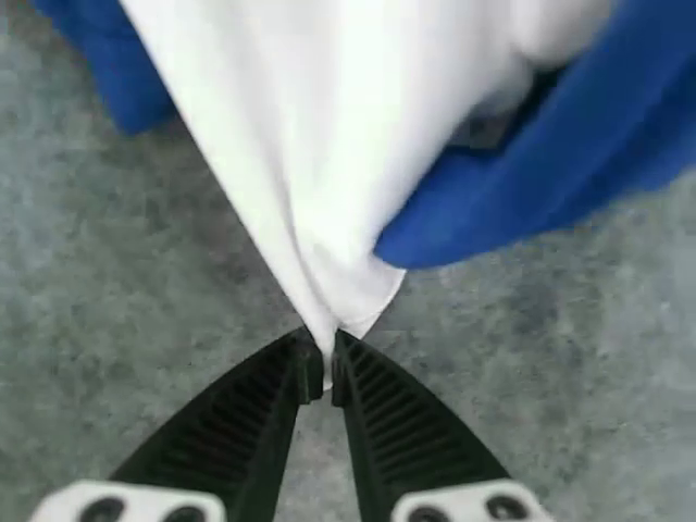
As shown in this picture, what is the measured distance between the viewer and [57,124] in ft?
0.37

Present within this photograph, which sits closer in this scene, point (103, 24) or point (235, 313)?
point (103, 24)

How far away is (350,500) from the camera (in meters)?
0.16

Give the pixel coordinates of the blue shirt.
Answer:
[544, 163]

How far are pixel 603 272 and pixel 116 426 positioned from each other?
147 mm

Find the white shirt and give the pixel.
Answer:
[327, 163]

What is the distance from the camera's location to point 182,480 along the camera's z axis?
80 mm

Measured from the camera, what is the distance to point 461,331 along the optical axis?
13.8 centimetres

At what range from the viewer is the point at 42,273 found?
0.418 feet

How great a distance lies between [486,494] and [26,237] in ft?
0.40

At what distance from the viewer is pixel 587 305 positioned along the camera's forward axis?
13.4 centimetres

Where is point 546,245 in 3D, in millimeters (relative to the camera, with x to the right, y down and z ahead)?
(49, -4, 127)

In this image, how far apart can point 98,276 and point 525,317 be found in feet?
0.38

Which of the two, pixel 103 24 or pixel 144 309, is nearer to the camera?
pixel 103 24

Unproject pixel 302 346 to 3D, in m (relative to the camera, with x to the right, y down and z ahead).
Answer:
(-0.013, 0.020, 0.118)

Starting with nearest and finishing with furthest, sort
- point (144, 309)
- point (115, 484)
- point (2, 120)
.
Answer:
point (115, 484)
point (2, 120)
point (144, 309)

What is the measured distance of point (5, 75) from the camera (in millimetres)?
107

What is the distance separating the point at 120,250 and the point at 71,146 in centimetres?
2.7

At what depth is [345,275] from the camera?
119 mm
